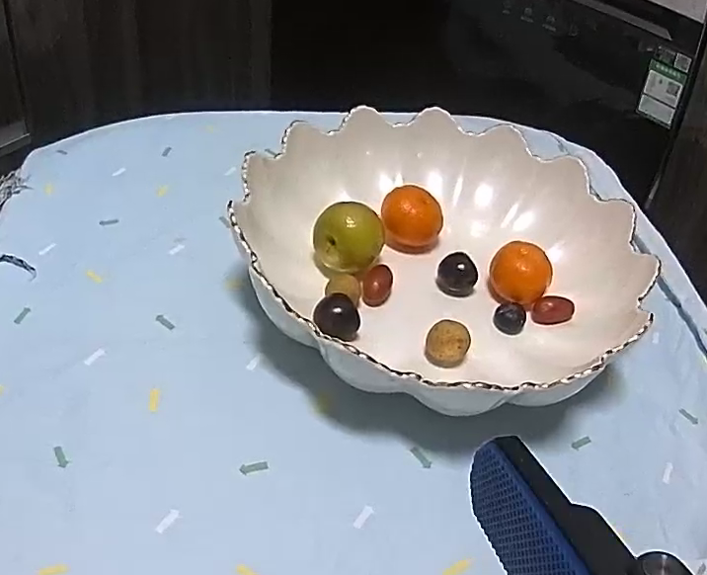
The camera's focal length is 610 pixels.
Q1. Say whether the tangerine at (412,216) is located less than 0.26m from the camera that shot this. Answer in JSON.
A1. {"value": false}

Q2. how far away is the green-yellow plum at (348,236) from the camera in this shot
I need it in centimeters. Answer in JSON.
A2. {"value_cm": 39.0}

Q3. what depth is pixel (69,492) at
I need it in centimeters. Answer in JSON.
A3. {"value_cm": 26.9}

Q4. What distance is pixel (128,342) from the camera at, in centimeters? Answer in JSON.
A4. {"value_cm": 35.0}

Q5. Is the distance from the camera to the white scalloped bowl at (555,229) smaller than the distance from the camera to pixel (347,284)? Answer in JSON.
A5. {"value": false}

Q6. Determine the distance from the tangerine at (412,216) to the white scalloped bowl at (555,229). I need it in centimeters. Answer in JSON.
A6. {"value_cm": 11.8}

